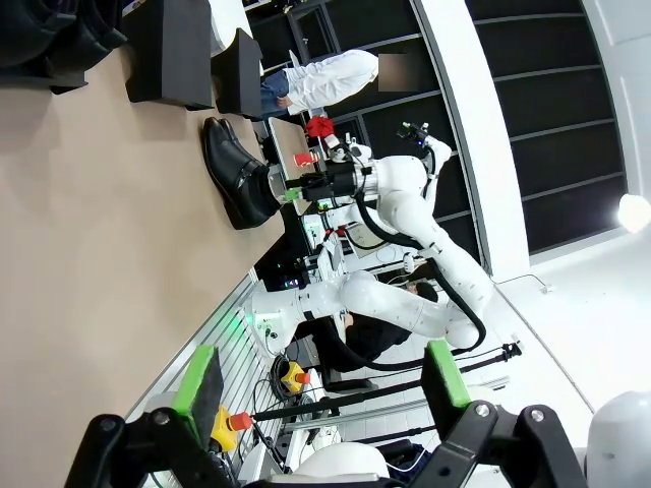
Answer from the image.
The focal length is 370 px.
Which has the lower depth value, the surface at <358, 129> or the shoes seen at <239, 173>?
shoes seen at <239, 173>
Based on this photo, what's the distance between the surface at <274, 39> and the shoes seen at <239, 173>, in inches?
163
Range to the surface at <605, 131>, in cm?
341
